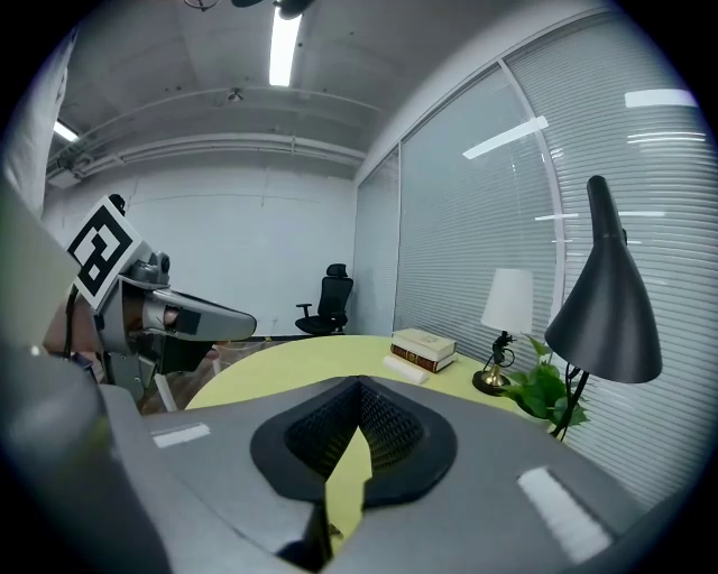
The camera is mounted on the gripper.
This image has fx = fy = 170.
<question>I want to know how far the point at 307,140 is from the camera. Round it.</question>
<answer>It's 168 centimeters away.</answer>
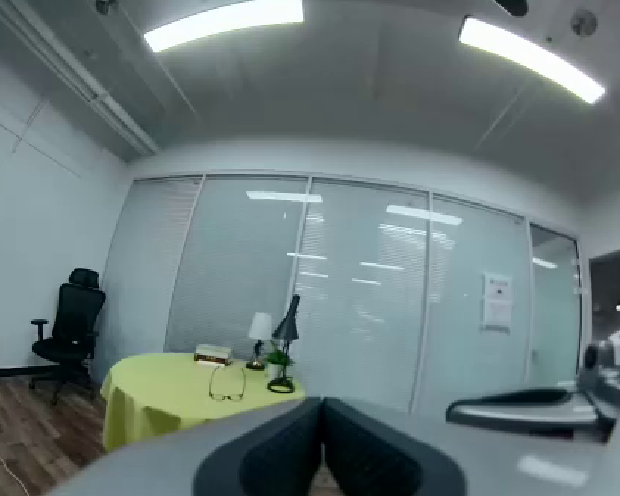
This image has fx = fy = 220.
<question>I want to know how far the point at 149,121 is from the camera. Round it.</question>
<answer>It's 252 centimeters away.</answer>
